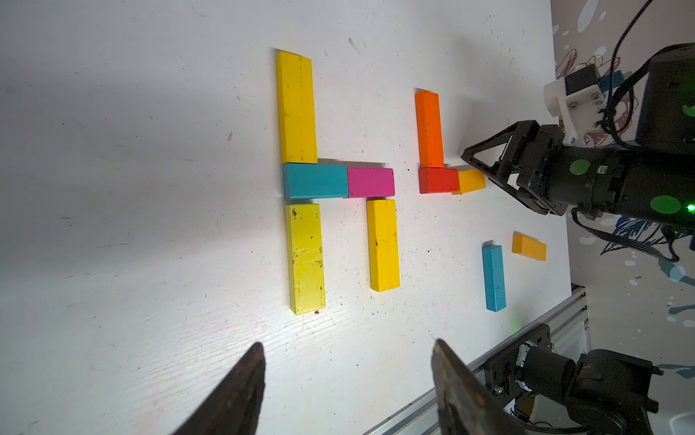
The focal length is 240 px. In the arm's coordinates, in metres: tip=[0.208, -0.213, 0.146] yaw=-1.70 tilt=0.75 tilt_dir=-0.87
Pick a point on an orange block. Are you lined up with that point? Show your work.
Orange block: at (425, 98)
Going straight down, the gripper lands at: (263, 286)
Error right in the image: about 0.186 m
Error up in the image: about 0.194 m
Image right, in the arm's axes = (cos(yaw), sin(yaw)) = (cos(-1.70), sin(-1.70)) = (-0.129, -0.992)
Image up, in the arm's axes = (-sin(yaw), cos(yaw)) = (0.992, -0.129)
Move = error right * image right + error up * image up = 0.186 * (-0.129, -0.992) + 0.194 * (0.992, -0.129) = (0.168, -0.210) m
Target = tip + move = (0.208, -0.213) + (0.168, -0.210) = (0.376, -0.423) m
Length of the move = sqrt(0.168^2 + (-0.210)^2) = 0.269 m
Lined up (within 0.02 m)? 0.269 >= 0.02, so no
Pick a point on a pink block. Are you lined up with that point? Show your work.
Pink block: at (370, 182)
Going straight down, the gripper lands at: (263, 286)
Error right in the image: about 0.100 m
Error up in the image: about 0.090 m
Image right, in the arm's axes = (cos(yaw), sin(yaw)) = (cos(-1.70), sin(-1.70)) = (-0.129, -0.992)
Image up, in the arm's axes = (-sin(yaw), cos(yaw)) = (0.992, -0.129)
Move = error right * image right + error up * image up = 0.100 * (-0.129, -0.992) + 0.090 * (0.992, -0.129) = (0.076, -0.111) m
Target = tip + move = (0.208, -0.213) + (0.076, -0.111) = (0.284, -0.324) m
Length of the move = sqrt(0.076^2 + (-0.111)^2) = 0.135 m
Lined up (within 0.02 m)? 0.135 >= 0.02, so no
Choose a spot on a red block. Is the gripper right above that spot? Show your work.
Red block: at (438, 180)
Going straight down, the gripper lands at: (263, 286)
Error right in the image: about 0.204 m
Error up in the image: about 0.101 m
Image right, in the arm's axes = (cos(yaw), sin(yaw)) = (cos(-1.70), sin(-1.70)) = (-0.129, -0.992)
Image up, in the arm's axes = (-sin(yaw), cos(yaw)) = (0.992, -0.129)
Move = error right * image right + error up * image up = 0.204 * (-0.129, -0.992) + 0.101 * (0.992, -0.129) = (0.074, -0.215) m
Target = tip + move = (0.208, -0.213) + (0.074, -0.215) = (0.282, -0.428) m
Length of the move = sqrt(0.074^2 + (-0.215)^2) = 0.227 m
Lined up (within 0.02 m)? 0.227 >= 0.02, so no
